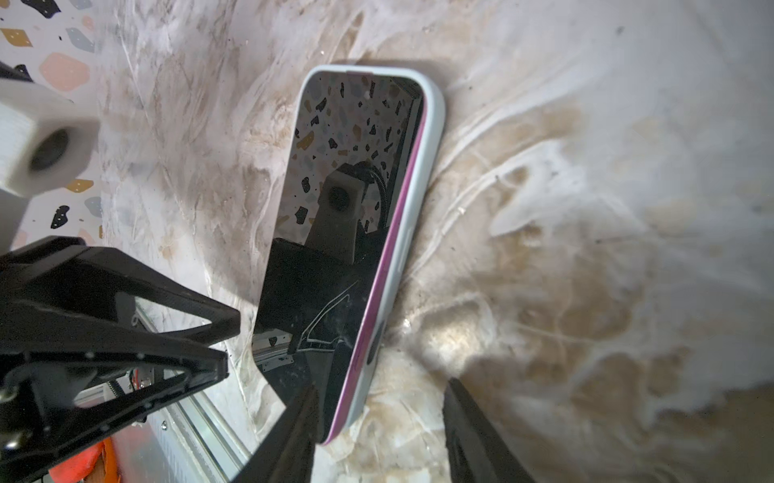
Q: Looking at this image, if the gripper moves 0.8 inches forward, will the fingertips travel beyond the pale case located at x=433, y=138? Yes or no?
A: No
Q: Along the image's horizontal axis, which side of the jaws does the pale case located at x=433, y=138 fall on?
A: Right
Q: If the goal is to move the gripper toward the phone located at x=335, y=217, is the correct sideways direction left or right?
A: Left
